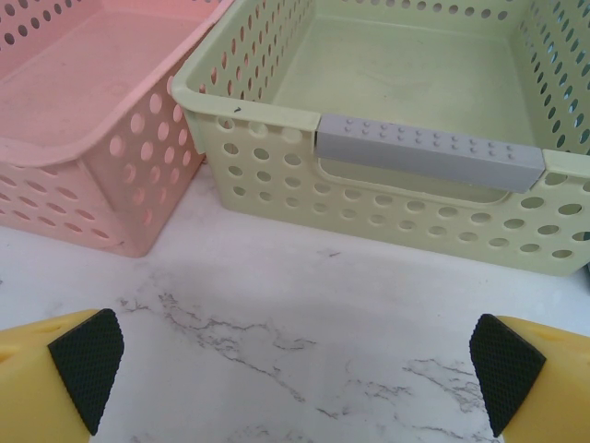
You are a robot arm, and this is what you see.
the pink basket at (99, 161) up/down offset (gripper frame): up 26mm
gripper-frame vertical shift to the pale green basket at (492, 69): up 36mm
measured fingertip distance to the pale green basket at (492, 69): 315mm
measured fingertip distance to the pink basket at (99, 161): 100mm
